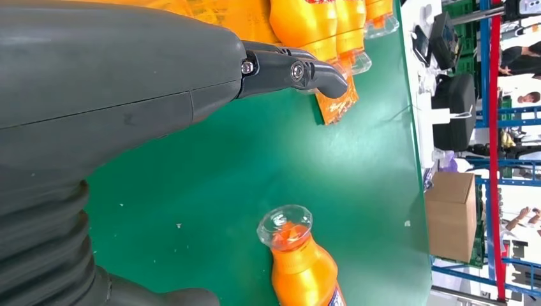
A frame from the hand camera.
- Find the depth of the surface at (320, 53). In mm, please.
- 298 millimeters
